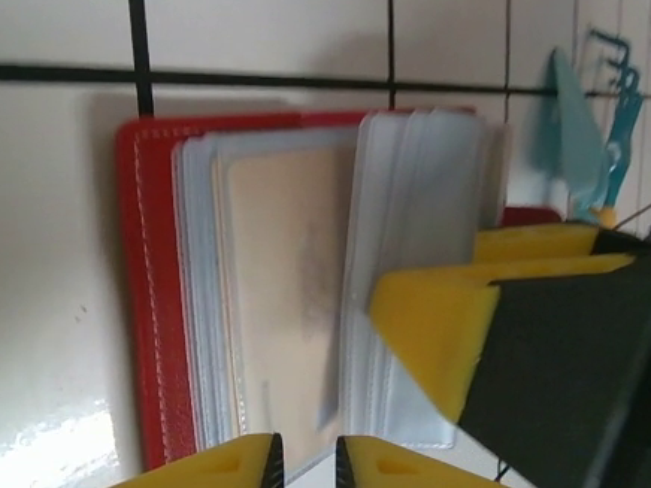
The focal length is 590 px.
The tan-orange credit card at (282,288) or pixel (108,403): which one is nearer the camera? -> pixel (108,403)
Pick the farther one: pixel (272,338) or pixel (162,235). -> pixel (272,338)
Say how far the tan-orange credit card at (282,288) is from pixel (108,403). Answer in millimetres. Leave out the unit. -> 51
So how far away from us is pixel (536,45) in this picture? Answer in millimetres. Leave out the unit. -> 302
